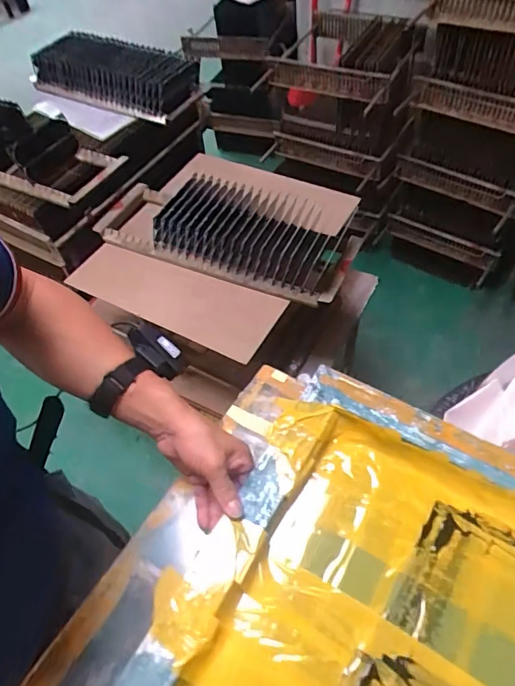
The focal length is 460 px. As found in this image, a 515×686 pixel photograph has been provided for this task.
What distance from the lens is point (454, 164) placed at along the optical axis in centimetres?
150.1

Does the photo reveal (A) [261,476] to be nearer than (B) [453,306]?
Yes

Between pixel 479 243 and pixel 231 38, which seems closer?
pixel 479 243

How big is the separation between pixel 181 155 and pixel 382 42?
2.561 feet

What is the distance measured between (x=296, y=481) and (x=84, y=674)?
279 mm

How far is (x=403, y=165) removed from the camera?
1572 millimetres

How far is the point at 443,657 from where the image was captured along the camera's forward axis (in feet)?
1.395

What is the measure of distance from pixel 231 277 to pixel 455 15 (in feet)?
3.226

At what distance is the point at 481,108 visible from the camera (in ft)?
4.339

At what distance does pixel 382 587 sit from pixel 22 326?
452 mm

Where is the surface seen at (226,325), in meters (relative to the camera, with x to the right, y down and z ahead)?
(-0.063, -0.035, 0.939)

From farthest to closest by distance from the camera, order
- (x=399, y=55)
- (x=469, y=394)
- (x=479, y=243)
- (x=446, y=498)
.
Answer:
(x=479, y=243) → (x=399, y=55) → (x=469, y=394) → (x=446, y=498)

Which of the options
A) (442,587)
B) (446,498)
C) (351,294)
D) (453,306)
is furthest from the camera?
(453,306)

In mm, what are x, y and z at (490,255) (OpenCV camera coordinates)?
(821, -310, 1636)

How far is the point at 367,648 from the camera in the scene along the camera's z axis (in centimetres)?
43.4

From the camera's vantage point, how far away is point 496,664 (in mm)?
418

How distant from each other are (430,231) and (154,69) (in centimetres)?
110.5

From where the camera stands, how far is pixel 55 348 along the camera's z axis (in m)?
0.484

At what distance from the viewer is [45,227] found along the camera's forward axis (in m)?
1.018

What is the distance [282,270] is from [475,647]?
0.608 meters

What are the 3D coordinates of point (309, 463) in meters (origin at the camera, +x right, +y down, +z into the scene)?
(0.058, 0.135, 0.521)

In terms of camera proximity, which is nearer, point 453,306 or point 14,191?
point 14,191

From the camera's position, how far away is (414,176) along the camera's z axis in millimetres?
1577
